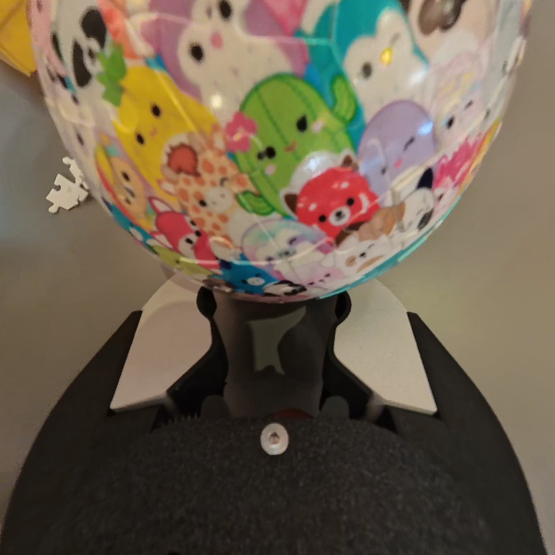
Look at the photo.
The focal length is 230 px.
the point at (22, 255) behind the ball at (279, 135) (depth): 15 centimetres.
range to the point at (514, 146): 14 centimetres.
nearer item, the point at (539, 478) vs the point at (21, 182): The point at (539, 478).
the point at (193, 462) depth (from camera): 5 centimetres.
